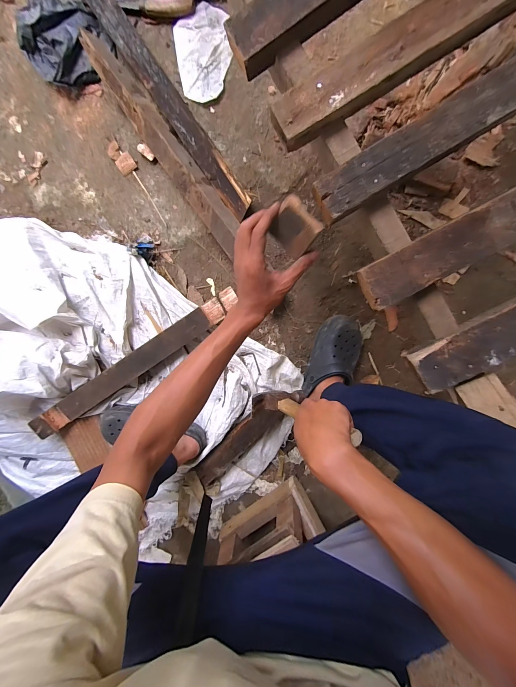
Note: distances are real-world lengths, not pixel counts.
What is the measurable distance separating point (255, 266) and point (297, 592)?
454 mm

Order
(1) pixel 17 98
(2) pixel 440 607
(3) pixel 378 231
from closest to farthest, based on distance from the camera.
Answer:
(2) pixel 440 607 → (3) pixel 378 231 → (1) pixel 17 98

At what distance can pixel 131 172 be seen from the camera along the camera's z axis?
2.344 feet

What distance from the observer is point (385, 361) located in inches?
28.75

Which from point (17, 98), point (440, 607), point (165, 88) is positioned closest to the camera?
point (440, 607)

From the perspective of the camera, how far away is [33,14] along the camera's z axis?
645 millimetres

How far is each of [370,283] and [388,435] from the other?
0.24 meters

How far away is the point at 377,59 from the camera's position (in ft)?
1.18

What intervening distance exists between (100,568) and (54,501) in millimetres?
320

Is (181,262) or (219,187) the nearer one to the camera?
(219,187)

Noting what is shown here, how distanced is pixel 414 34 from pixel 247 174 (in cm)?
41.2

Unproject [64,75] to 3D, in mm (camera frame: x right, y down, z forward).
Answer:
(-478, -664, 675)

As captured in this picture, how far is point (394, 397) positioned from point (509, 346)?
177 mm

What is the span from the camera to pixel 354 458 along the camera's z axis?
30.8 centimetres

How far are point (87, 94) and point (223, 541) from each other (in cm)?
123.8

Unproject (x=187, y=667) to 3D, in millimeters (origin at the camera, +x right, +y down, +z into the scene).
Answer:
(-56, 255, 215)

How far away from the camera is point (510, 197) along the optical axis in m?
0.36

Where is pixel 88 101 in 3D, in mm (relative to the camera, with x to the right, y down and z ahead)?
(-441, -631, 713)

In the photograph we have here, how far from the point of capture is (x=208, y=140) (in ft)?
2.15

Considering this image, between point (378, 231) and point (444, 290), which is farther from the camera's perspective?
point (444, 290)

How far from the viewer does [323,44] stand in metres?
0.65

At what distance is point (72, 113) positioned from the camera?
71.7cm

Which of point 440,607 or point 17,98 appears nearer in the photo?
point 440,607
